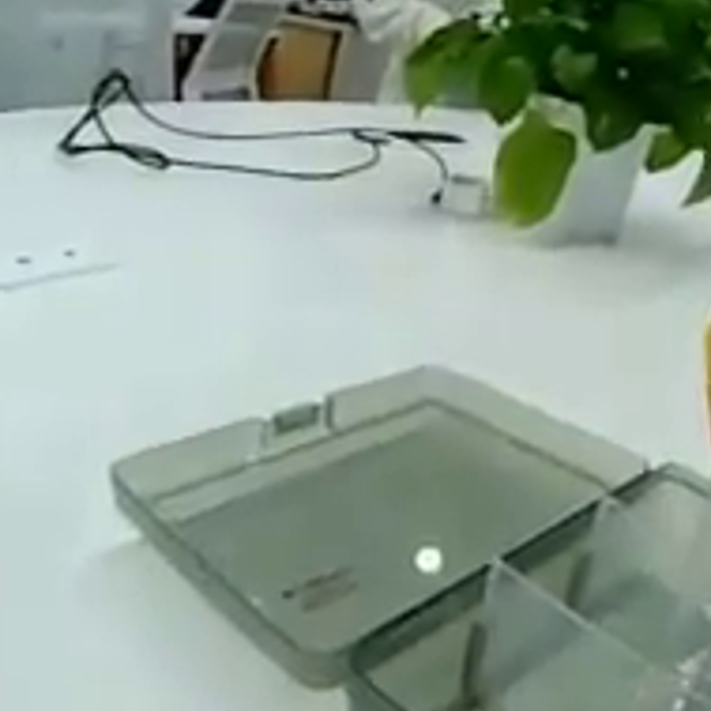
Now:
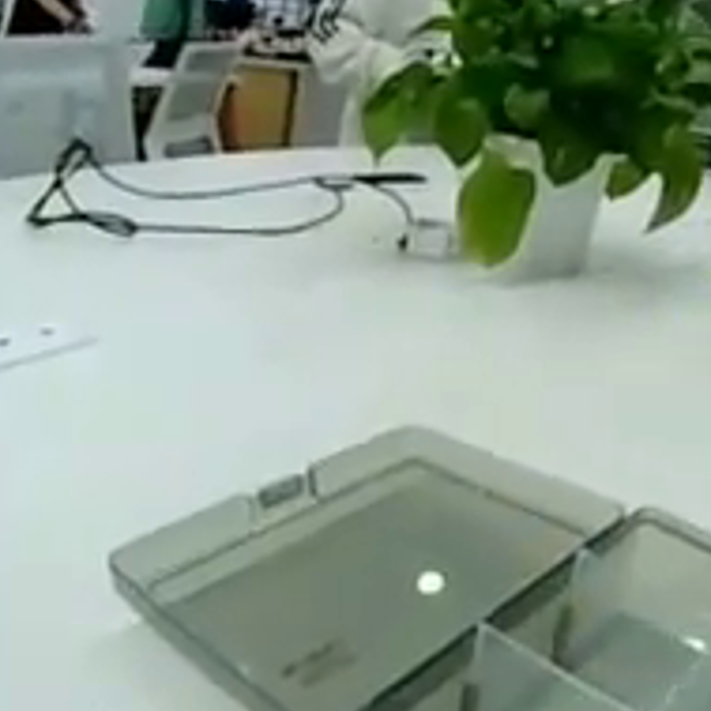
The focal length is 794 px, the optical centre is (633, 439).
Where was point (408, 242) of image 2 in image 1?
[442, 197]
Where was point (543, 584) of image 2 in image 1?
[562, 530]
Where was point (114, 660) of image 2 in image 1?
[111, 577]
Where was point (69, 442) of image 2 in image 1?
[82, 358]
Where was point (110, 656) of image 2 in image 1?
[108, 573]
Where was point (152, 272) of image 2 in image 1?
[181, 205]
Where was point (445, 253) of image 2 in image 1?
[480, 210]
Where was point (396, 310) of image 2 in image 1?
[426, 260]
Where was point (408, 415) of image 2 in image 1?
[430, 356]
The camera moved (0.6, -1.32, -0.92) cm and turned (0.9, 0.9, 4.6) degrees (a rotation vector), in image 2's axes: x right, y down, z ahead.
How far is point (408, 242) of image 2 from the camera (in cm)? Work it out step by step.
Match in image 1: (442, 197)
Lens distortion: too large to triangulate
Estimated depth ≈ 72.0 cm
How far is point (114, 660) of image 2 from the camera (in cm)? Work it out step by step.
Match in image 1: (111, 577)
Lens distortion: too large to triangulate
Estimated depth ≈ 21.9 cm
